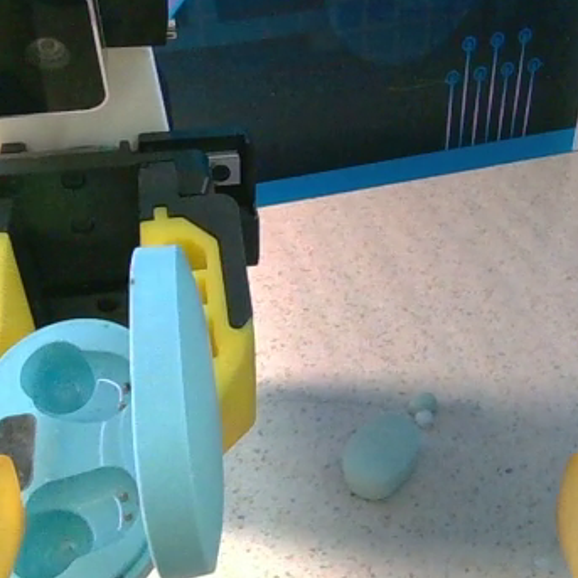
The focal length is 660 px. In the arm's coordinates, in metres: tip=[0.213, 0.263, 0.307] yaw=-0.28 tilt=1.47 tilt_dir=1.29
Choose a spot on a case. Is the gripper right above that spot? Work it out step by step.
Case: at (68, 482)
Going straight down, the gripper lands: below the picture
Offset right in the picture ≈ -0.041 m
Offset up in the picture ≈ 0.017 m
Picture right, in the arm's axes = (cos(yaw), sin(yaw)) = (cos(-0.28), sin(-0.28)) = (0.961, -0.276)
Picture up, in the arm's axes = (-sin(yaw), cos(yaw)) = (0.276, 0.961)
Move = offset right · picture right + offset up · picture up = -0.041 · (0.961, -0.276) + 0.017 · (0.276, 0.961) = (-0.035, 0.028) m
Goal = tip + move = (0.213, 0.263) + (-0.035, 0.028) = (0.178, 0.291) m
Length of the move = √((-0.035)² + 0.028²) = 0.045 m
Lined up (within 0.02 m)? 0.045 ≥ 0.02, so no
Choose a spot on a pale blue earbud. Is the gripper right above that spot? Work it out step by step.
Pale blue earbud: at (379, 457)
Going straight down, the gripper lands: below the picture
Offset right in the picture ≈ 0.050 m
Offset up in the picture ≈ 0.225 m
Picture right, in the arm's axes = (cos(yaw), sin(yaw)) = (cos(-0.28), sin(-0.28)) = (0.961, -0.276)
Picture up, in the arm's axes = (-sin(yaw), cos(yaw)) = (0.276, 0.961)
Move = offset right · picture right + offset up · picture up = 0.050 · (0.961, -0.276) + 0.225 · (0.276, 0.961) = (0.110, 0.202) m
Goal = tip + move = (0.213, 0.263) + (0.110, 0.202) = (0.323, 0.465) m
Length of the move = √(0.110² + 0.202²) = 0.230 m
Lined up (within 0.02 m)? 0.230 ≥ 0.02, so no
